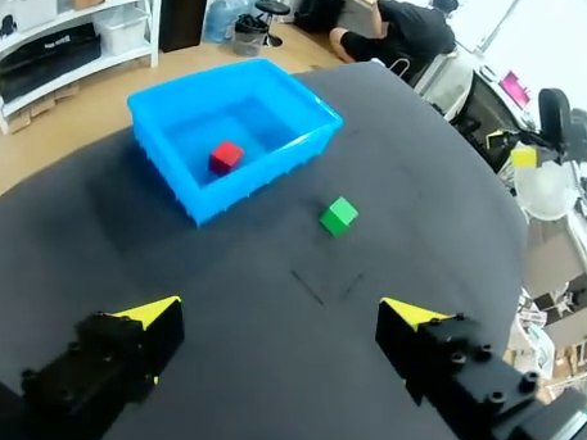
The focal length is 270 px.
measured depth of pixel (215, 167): 30.8 cm
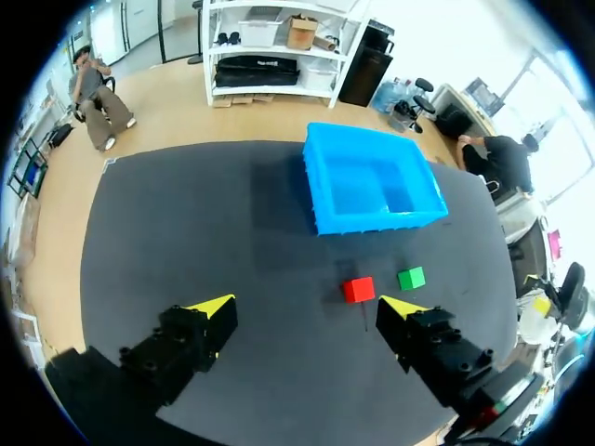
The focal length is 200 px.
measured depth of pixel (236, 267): 23.8 cm
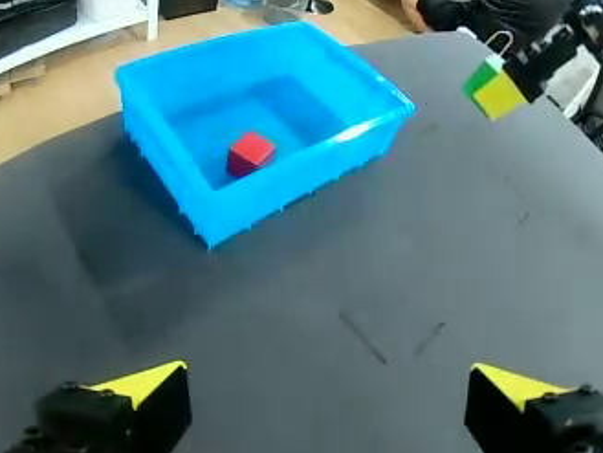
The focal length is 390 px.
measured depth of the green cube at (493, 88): 20.6 cm
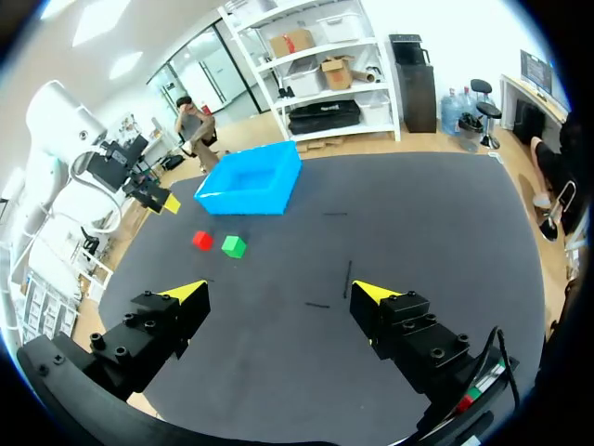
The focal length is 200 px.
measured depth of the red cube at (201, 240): 39.8 cm
